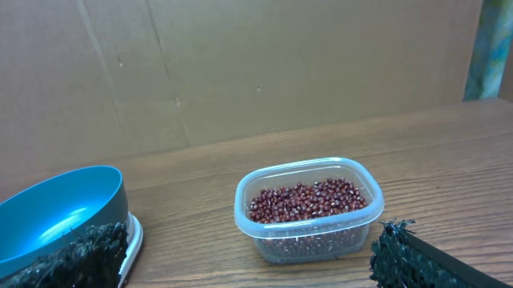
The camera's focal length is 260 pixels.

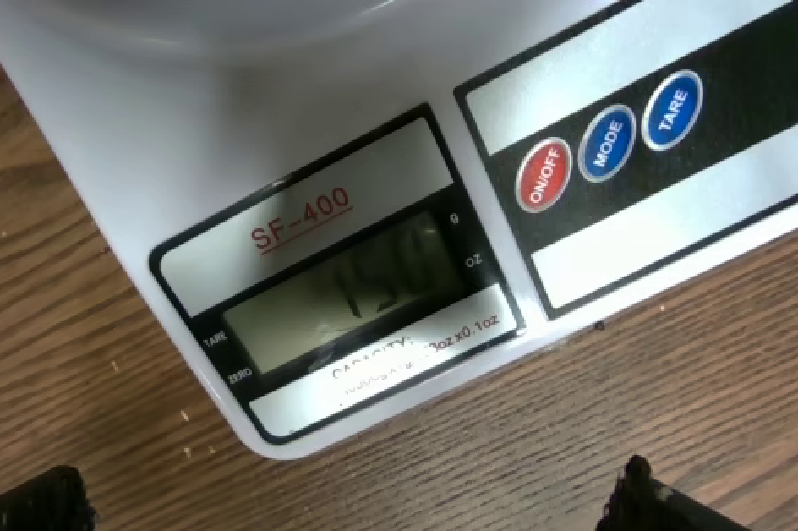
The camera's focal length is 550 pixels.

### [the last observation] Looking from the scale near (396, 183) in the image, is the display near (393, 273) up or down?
down

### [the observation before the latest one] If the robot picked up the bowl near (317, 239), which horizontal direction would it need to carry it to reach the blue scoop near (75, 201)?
left

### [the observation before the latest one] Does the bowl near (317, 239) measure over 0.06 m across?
yes

